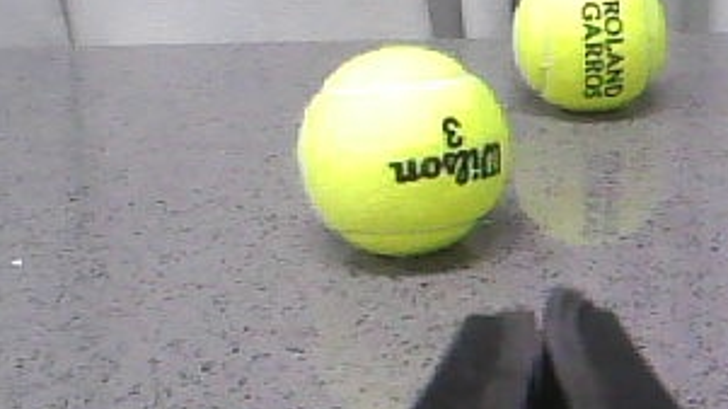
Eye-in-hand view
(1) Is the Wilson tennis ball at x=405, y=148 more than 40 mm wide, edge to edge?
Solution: Yes
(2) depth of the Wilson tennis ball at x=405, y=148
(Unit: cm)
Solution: I'd estimate 35.8 cm.
